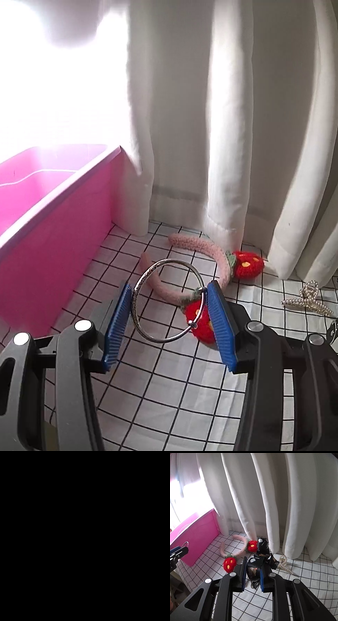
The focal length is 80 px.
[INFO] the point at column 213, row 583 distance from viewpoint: 6.2 cm
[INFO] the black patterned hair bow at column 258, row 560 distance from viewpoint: 10.4 cm
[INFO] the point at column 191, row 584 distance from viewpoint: 23.5 cm
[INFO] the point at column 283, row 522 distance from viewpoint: 31.3 cm
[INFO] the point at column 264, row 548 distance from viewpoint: 14.4 cm
